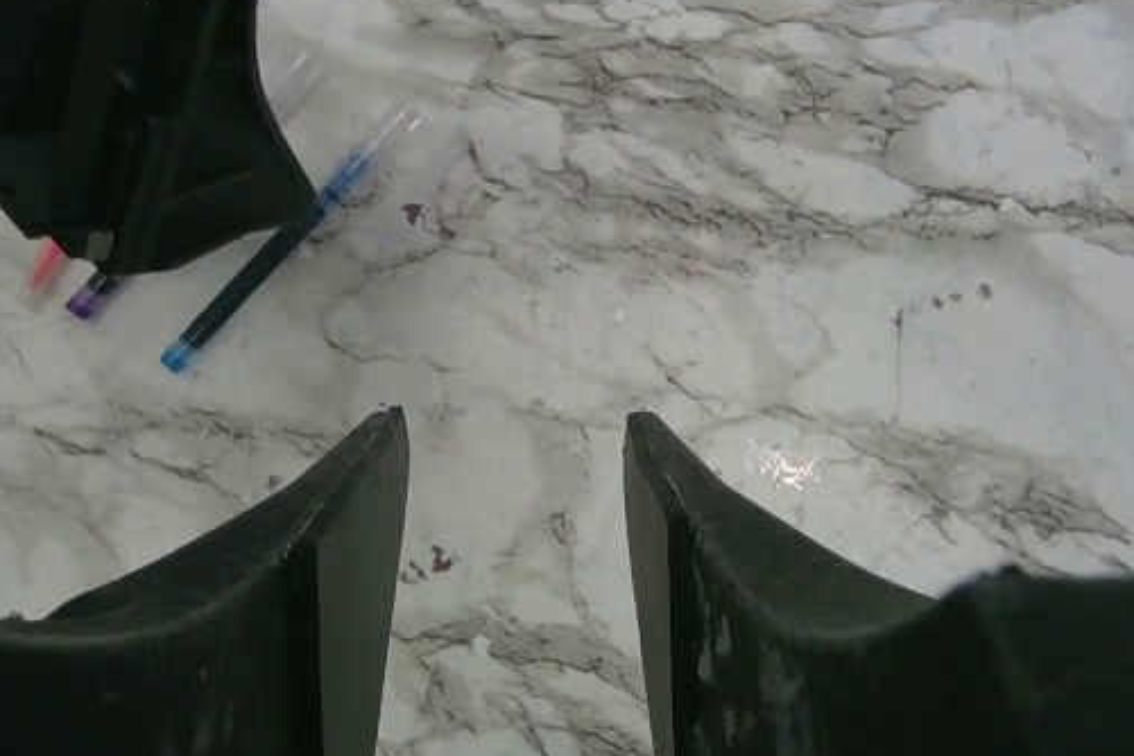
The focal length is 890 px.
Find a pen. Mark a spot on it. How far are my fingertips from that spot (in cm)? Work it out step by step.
Where the fingertips would meet: at (513, 435), depth ≈ 14.9 cm
Pen: at (401, 121), depth ≈ 36.1 cm
Forward = object depth - fingertip depth = 36.1 - 14.9 = 21.2 cm
Right of the fingertips ≈ -5.4 cm
Down from the fingertips ≈ -10.0 cm
Straight-line distance = sqrt(forward^2 + right^2 + down^2) = sqrt(21.2^2 + (-5.4)^2 + (-10.0)^2) = 24.1 cm
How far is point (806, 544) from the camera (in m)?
0.09
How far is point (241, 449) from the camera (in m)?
0.34
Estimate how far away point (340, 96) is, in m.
0.37
